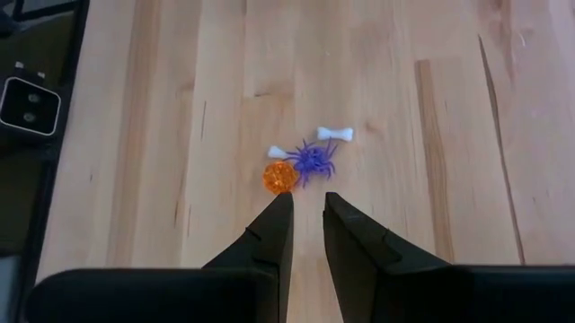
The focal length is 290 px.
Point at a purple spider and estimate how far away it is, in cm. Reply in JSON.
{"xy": [312, 157], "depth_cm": 20.5}
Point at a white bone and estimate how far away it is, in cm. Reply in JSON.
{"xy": [338, 134], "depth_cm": 20.7}
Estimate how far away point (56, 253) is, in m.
0.25
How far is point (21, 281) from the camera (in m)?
0.25
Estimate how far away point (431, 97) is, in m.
0.20
